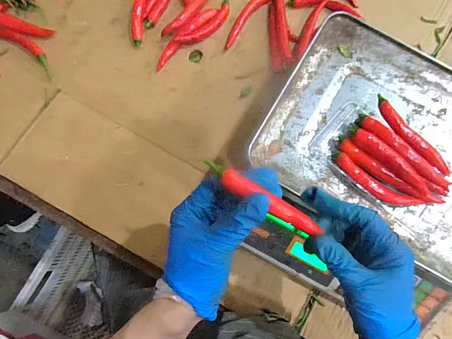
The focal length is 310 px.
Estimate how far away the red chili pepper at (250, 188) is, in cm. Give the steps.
Endpoints: (205, 161), (322, 233)
True size ≈ 11.1 cm
Apparent size = √((322 - 205)² + (233 - 161)²) = 137 px
Distance = focal length × true size / apparent size = 310 × 11.1 / 137 = 25.1 cm
